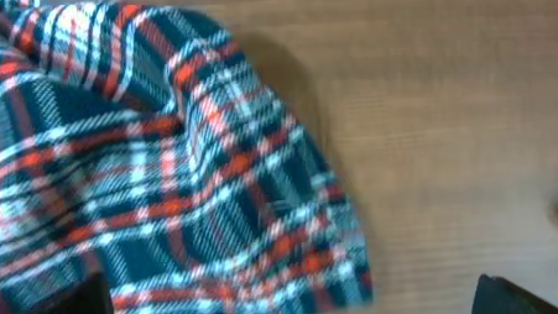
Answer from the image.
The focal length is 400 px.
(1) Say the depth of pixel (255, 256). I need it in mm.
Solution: I'd estimate 157 millimetres.
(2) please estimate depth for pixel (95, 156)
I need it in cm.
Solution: 16.8 centimetres or so.
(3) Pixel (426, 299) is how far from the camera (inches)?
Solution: Around 6.6 inches.
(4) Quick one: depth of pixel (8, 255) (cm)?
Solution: Pixel (8, 255) sits about 16.6 centimetres away.
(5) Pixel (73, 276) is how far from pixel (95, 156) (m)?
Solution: Around 0.052 metres, point to point.
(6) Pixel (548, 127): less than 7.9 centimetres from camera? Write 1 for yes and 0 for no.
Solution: 0
